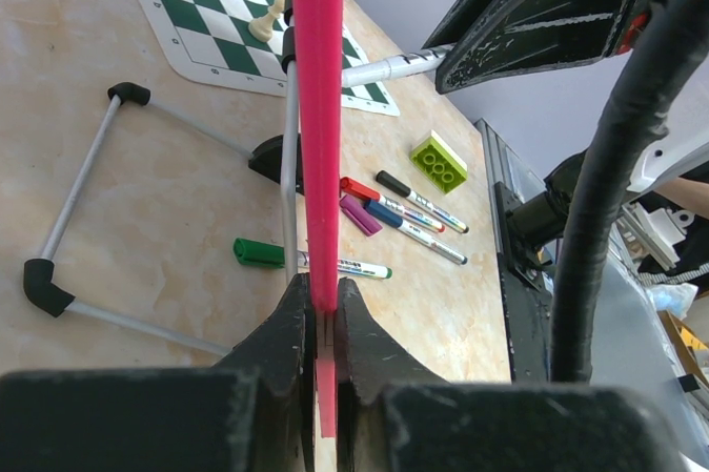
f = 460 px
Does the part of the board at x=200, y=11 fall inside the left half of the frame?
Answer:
Yes
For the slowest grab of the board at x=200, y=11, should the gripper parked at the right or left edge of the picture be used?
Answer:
Right
